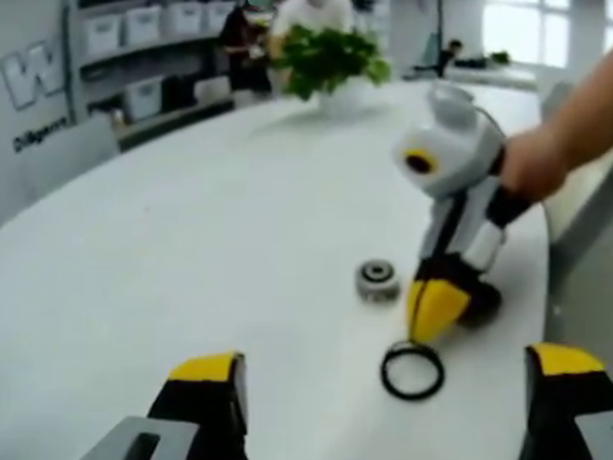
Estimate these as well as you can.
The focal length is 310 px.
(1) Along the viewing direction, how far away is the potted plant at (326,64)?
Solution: About 77.9 centimeters
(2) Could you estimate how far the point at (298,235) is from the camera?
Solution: About 37.9 centimeters
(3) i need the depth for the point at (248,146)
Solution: About 74.6 centimeters
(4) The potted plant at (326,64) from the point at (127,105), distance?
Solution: About 192.8 centimeters
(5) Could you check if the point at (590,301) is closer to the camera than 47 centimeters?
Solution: Yes
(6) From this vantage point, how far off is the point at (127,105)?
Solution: About 195.9 centimeters
